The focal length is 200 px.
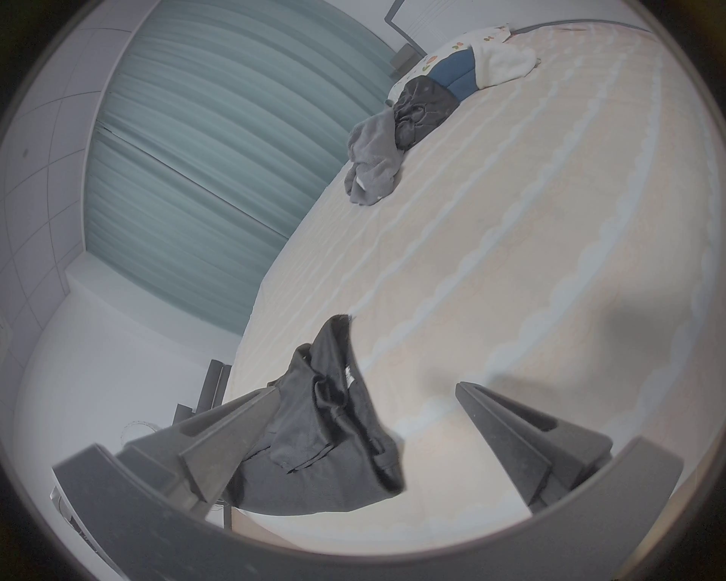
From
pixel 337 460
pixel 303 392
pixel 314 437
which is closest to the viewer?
pixel 337 460

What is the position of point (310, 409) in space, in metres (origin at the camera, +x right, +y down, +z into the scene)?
(-0.056, 0.127, 0.187)

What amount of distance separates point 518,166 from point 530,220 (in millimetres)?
74

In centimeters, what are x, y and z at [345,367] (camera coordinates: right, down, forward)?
(-1.9, 8.4, 20.8)

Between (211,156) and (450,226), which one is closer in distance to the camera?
(450,226)

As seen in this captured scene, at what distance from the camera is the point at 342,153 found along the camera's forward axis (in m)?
1.275

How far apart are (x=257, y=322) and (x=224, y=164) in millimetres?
1308

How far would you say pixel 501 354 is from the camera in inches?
4.05

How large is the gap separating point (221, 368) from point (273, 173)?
2203 millimetres

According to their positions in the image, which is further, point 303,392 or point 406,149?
point 406,149

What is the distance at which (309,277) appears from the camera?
0.479 metres

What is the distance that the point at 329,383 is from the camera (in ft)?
0.661

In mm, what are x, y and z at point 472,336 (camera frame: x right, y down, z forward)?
(76, 31, 124)

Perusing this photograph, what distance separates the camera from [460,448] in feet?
0.303

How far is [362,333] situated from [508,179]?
8.74 inches

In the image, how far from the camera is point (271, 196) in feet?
4.577

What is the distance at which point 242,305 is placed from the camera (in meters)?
2.056

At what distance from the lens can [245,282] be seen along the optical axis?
1874 mm

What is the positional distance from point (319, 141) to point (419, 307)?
1.545 metres

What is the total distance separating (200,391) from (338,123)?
2899mm

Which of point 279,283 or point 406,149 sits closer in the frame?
point 406,149

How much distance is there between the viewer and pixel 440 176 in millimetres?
236

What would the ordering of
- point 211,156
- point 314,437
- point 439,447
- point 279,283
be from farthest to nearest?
point 211,156
point 279,283
point 314,437
point 439,447
